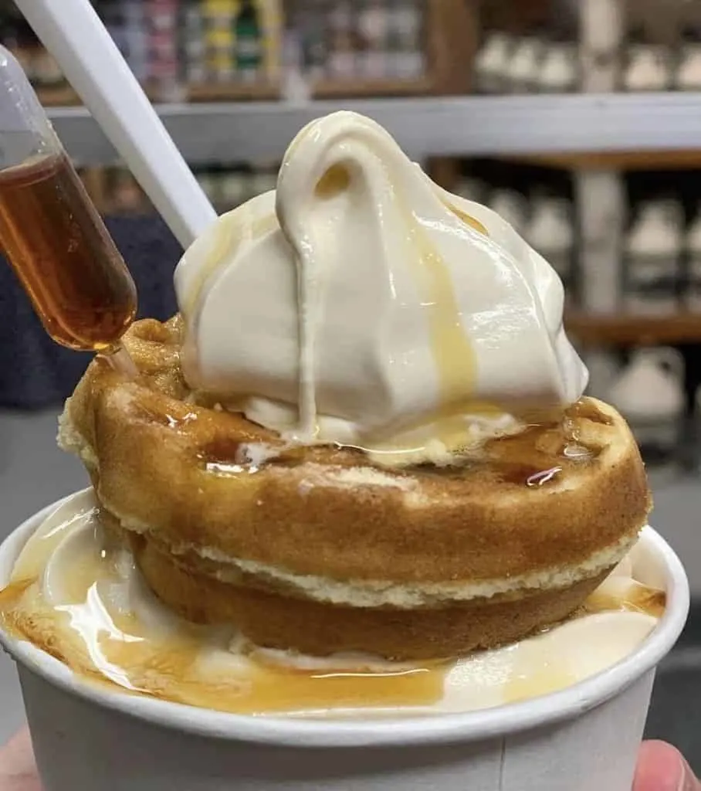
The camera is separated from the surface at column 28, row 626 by 26.4 cm.
